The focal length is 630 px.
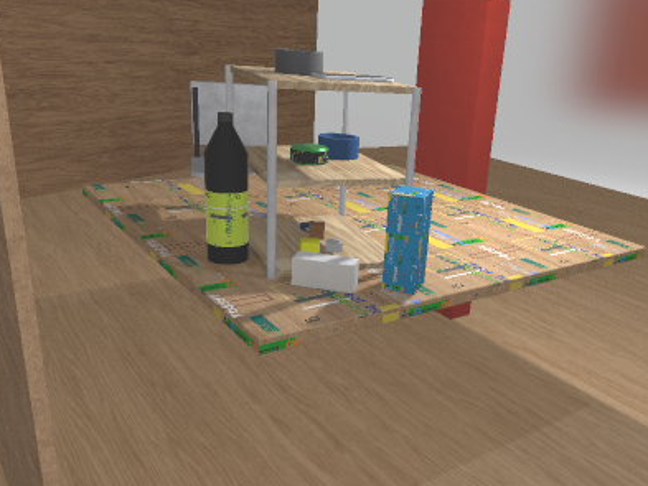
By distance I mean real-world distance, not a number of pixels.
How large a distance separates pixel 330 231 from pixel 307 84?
465 millimetres

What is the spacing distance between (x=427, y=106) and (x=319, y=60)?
1.367 metres

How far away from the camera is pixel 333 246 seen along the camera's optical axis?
1430mm

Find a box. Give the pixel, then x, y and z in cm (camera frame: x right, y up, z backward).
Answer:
(406, 239), at (16.1, 0.7, -122.5)

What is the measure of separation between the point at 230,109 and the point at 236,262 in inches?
15.81

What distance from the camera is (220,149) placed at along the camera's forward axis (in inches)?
51.44

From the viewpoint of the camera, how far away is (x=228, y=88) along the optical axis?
1541mm

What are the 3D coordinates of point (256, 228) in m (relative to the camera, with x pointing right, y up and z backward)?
(-0.165, 0.036, -1.590)

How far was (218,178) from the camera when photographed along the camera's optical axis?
1.320 meters

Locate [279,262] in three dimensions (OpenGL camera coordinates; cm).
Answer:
(-9.3, -4.3, -135.9)

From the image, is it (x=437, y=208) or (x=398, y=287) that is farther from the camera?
(x=437, y=208)

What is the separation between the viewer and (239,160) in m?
1.320

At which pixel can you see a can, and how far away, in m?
[309, 154], 1.407 m

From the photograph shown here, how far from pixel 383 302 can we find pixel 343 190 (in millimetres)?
572

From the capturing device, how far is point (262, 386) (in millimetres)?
2152

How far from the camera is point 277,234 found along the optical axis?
1546 mm

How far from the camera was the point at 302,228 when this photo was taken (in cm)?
157.8

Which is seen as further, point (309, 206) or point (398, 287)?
point (309, 206)

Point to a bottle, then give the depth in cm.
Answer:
(226,195), 132.9 cm
